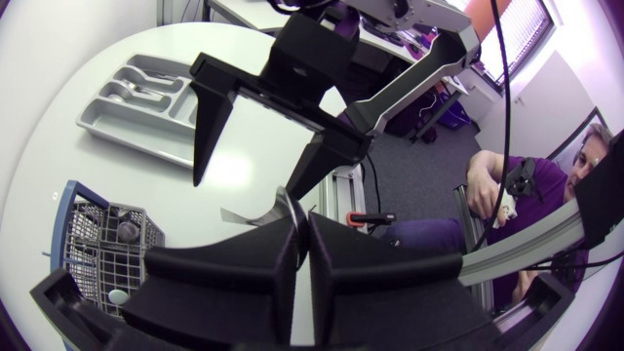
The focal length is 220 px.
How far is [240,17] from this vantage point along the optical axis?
84.0cm

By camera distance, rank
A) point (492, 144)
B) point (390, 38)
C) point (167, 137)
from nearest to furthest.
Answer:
point (167, 137) → point (390, 38) → point (492, 144)

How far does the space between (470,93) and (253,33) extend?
308.6cm

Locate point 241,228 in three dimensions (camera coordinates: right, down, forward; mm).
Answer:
(-113, 128, 381)

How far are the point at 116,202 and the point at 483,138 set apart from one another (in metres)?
3.96

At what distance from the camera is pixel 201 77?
0.14 meters

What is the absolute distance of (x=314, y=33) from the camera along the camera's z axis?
10.6 cm

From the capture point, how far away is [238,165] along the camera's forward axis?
1.472 ft

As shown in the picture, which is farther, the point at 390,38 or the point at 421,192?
the point at 421,192

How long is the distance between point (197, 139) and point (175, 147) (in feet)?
1.08

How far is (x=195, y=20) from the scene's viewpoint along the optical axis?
45.92 inches

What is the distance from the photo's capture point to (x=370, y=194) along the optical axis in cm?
145.9

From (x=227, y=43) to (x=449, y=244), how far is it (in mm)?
1072

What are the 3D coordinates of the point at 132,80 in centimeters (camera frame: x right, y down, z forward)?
(-47.2, -21.7, 44.8)

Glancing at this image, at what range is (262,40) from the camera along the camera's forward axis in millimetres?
753

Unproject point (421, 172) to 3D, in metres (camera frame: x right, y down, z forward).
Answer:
(1.057, 0.116, 1.767)

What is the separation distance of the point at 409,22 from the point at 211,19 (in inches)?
61.27

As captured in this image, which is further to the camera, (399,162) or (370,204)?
(399,162)

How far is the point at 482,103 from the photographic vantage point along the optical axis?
2494 millimetres

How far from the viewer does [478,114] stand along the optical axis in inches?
105.78

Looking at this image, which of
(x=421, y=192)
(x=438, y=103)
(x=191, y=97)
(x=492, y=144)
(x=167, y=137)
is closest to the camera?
(x=167, y=137)

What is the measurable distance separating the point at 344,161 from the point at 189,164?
0.32m
